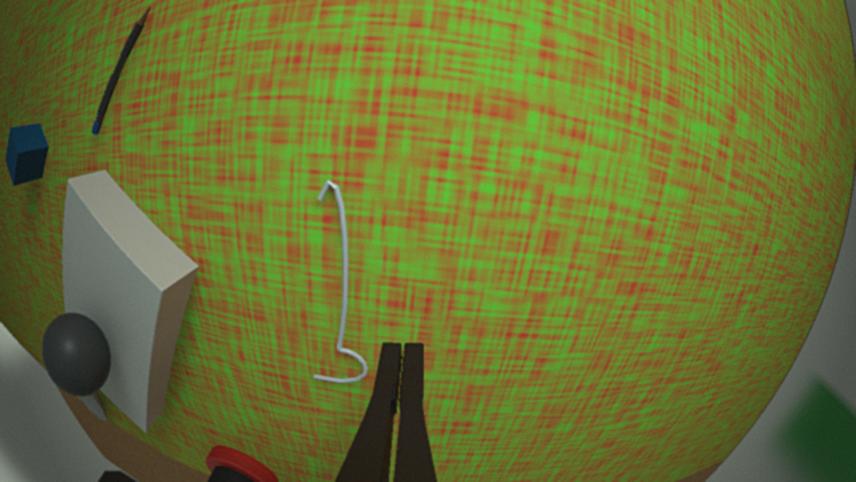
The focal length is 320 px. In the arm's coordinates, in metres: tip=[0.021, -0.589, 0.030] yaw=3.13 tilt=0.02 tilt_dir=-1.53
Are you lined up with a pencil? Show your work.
Pencil: pixel (118, 72)
Going straight down, the gripper lands at: (409, 298)
Error right in the picture ≈ -0.217 m
Error up in the picture ≈ 0.163 m
Picture right, in the arm's axes = (cos(yaw), sin(yaw)) = (cos(3.13), sin(3.13)) = (-1.000, 0.012)
Picture up, in the arm's axes = (-sin(yaw), cos(yaw)) = (-0.012, -1.000)
Move = error right · picture right + error up · picture up = -0.217 · (-1.000, 0.012) + 0.163 · (-0.012, -1.000) = (0.215, -0.166) m
Goal = tip + move = (0.021, -0.589) + (0.215, -0.166) = (0.236, -0.755) m
Distance to move = √(0.215² + (-0.166)²) = 0.272 m
Lined up (within 0.02 m)? 0.272 ≥ 0.02, so no
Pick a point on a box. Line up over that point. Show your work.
Box: pixel (125, 289)
Going straight down, the gripper lands at: (409, 298)
Error right in the picture ≈ -0.191 m
Error up in the picture ≈ 0.012 m
Picture right, in the arm's axes = (cos(yaw), sin(yaw)) = (cos(3.13), sin(3.13)) = (-1.000, 0.012)
Picture up, in the arm's axes = (-sin(yaw), cos(yaw)) = (-0.012, -1.000)
Move = error right · picture right + error up · picture up = -0.191 · (-1.000, 0.012) + 0.012 · (-0.012, -1.000) = (0.191, -0.014) m
Goal = tip + move = (0.021, -0.589) + (0.191, -0.014) = (0.212, -0.603) m
Distance to move = √(0.191² + (-0.014)²) = 0.192 m
Lined up before the move (within 0.02 m)? 0.192 ≥ 0.02, so no
